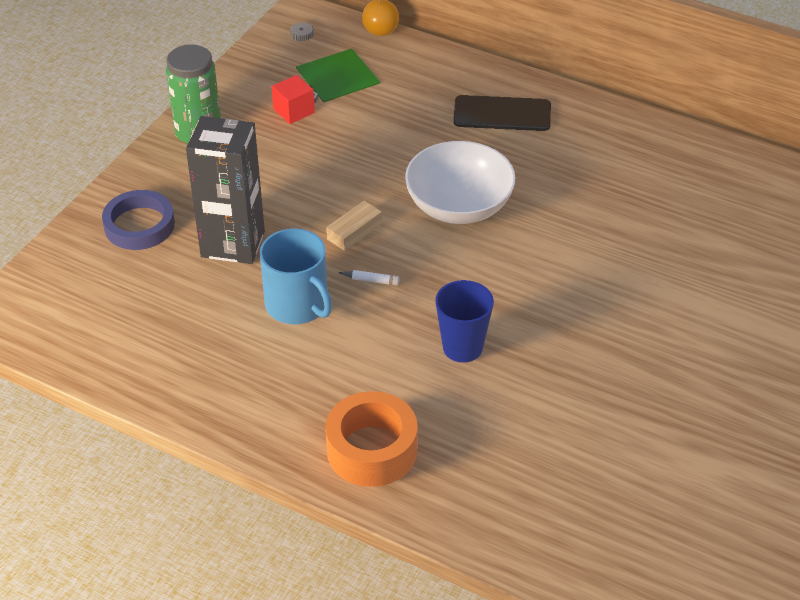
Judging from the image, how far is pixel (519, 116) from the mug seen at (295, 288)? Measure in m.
0.54 metres.
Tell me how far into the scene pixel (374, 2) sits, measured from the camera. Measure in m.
2.50 metres.
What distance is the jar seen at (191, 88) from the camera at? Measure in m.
2.25 metres.
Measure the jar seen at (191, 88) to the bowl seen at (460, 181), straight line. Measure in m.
0.42 metres.
